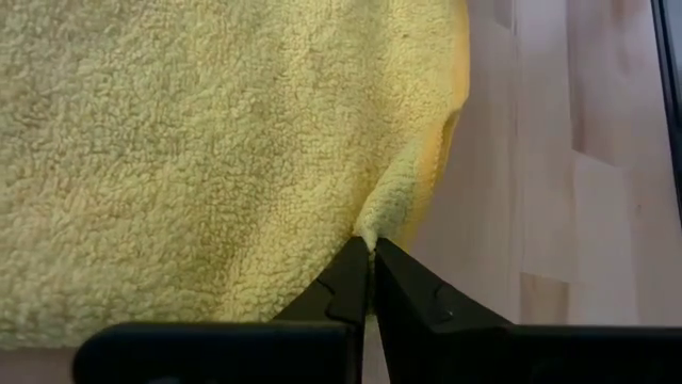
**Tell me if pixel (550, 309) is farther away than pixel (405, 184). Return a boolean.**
true

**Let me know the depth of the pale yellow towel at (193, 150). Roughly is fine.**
Approximately 100 mm.

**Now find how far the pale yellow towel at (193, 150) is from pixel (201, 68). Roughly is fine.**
About 27 mm.

